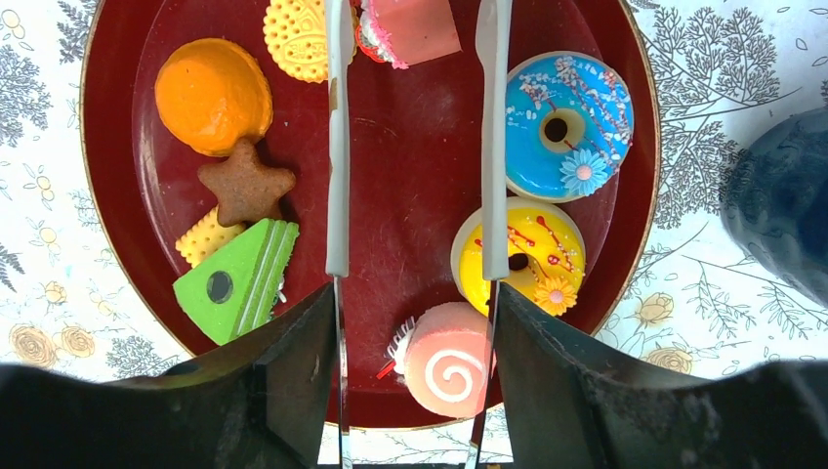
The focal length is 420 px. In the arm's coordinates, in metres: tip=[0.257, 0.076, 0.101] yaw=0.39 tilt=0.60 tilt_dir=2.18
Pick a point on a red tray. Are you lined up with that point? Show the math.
Red tray: pixel (107, 225)
Where the gripper would land if it went straight down: (442, 224)
Gap right in the image: about -0.194 m
Gap up in the image: about 0.000 m
Image right, in the arm's axes = (cos(yaw), sin(yaw)) = (cos(0.39), sin(0.39)) = (0.925, 0.380)
Image up, in the arm's axes = (-sin(yaw), cos(yaw)) = (-0.380, 0.925)
Move = gap right * image right + gap up * image up = -0.194 * (0.925, 0.380) + 0.000 * (-0.380, 0.925) = (-0.179, -0.074) m
New position = tip + move = (0.257, 0.076) + (-0.179, -0.074) = (0.078, 0.002) m
Distance to move = sqrt((-0.179)^2 + (-0.074)^2) = 0.194 m
Lined up (within 0.02 m)? 0.194 >= 0.02, so no
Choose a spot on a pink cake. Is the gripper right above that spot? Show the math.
Pink cake: pixel (415, 23)
Where the gripper would land if it went straight down: (442, 224)
Gap right in the image: about -0.010 m
Gap up in the image: about 0.097 m
Image right, in the arm's axes = (cos(yaw), sin(yaw)) = (cos(0.39), sin(0.39)) = (0.925, 0.380)
Image up, in the arm's axes = (-sin(yaw), cos(yaw)) = (-0.380, 0.925)
Move = gap right * image right + gap up * image up = -0.010 * (0.925, 0.380) + 0.097 * (-0.380, 0.925) = (-0.046, 0.086) m
New position = tip + move = (0.257, 0.076) + (-0.046, 0.086) = (0.211, 0.162) m
Distance to move = sqrt((-0.046)^2 + 0.086^2) = 0.098 m
Lined up (within 0.02 m)? 0.098 >= 0.02, so no
